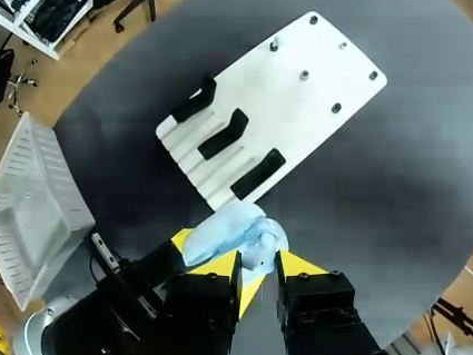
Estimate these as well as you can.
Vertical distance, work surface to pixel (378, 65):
0 inches
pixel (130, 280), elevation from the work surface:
6 inches
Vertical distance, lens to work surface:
11 inches
